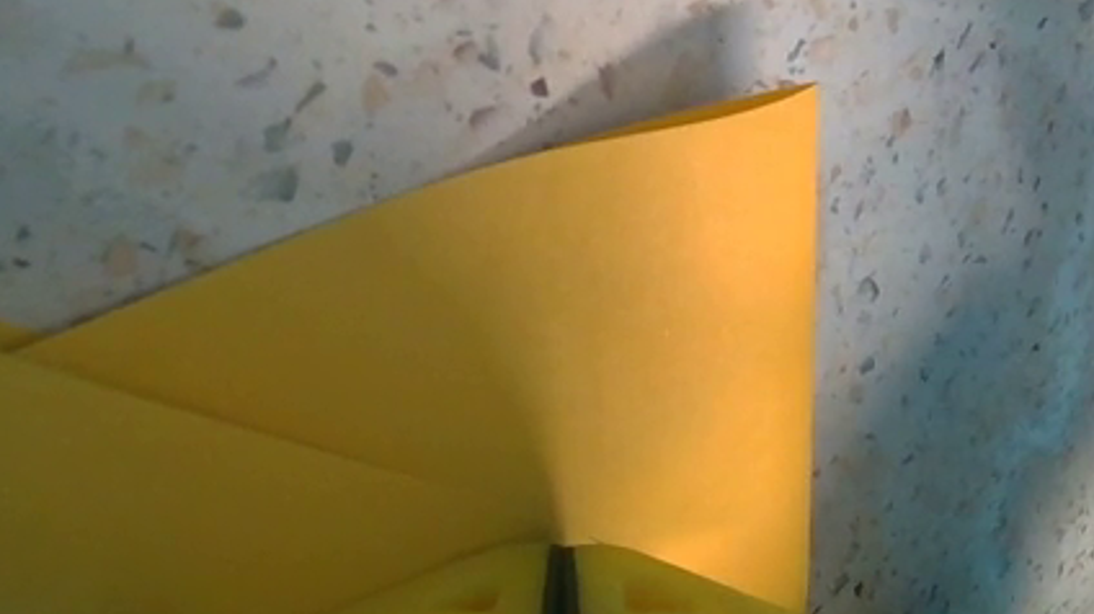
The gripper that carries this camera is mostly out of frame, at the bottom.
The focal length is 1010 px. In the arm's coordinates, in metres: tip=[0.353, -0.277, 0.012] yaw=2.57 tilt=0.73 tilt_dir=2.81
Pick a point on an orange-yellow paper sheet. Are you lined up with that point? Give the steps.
Orange-yellow paper sheet: at (561, 339)
Where the gripper would land if lowered straight down: (547, 582)
Offset right in the image ≈ 0.000 m
Offset up in the image ≈ 0.026 m
Image right, in the arm's axes = (cos(yaw), sin(yaw)) = (cos(2.57), sin(2.57)) = (-0.841, 0.541)
Image up, in the arm's axes = (-sin(yaw), cos(yaw)) = (-0.541, -0.841)
Move = offset right * image right + offset up * image up = 0.000 * (-0.841, 0.541) + 0.026 * (-0.541, -0.841) = (-0.014, -0.022) m
New position = tip + move = (0.353, -0.277) + (-0.014, -0.022) = (0.339, -0.299) m
Distance to move = sqrt((-0.014)^2 + (-0.022)^2) = 0.026 m
Lined up (within 0.02 m)? 0.026 >= 0.02, so no
